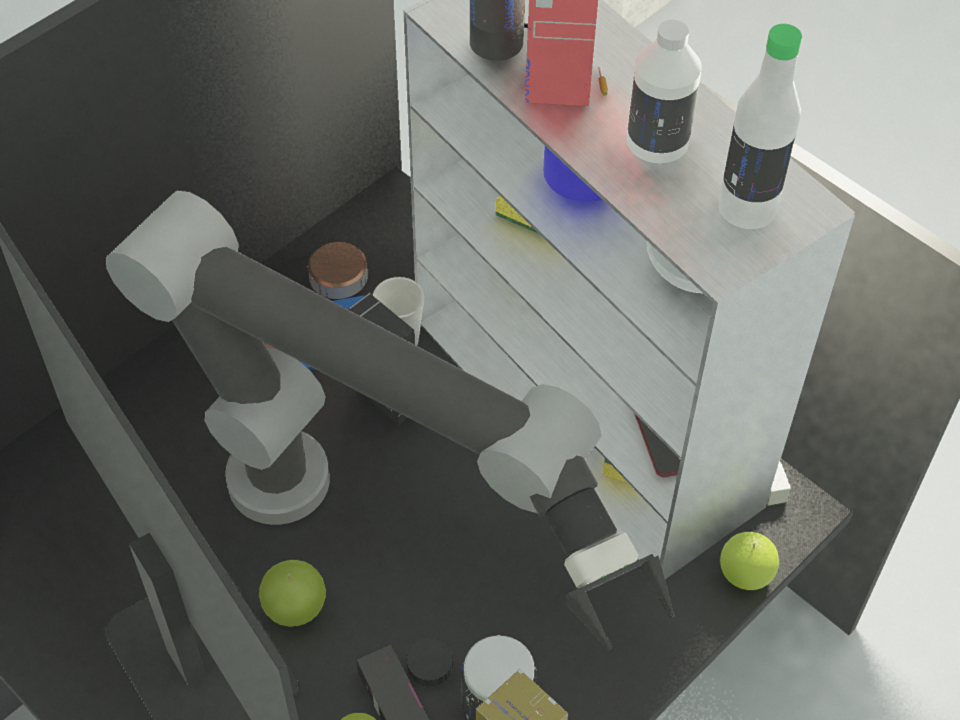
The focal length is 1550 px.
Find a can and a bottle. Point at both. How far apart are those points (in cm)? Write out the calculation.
Can: pixel (337, 270), depth: about 222.5 cm
Bottle: pixel (664, 96), depth: about 153.4 cm
Offset across the image: about 40.9 cm
Depth offset = 222.5 - 153.4 = 69.1 cm
Total distance = sqrt(offset across the image^2 + depth offset^2) = sqrt(40.9^2 + 69.1^2) = 80.3 cm
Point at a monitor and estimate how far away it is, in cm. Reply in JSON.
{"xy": [161, 557], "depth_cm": 167.4}
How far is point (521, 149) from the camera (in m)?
1.82
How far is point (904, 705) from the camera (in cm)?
253.6
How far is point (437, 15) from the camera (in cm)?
174.1
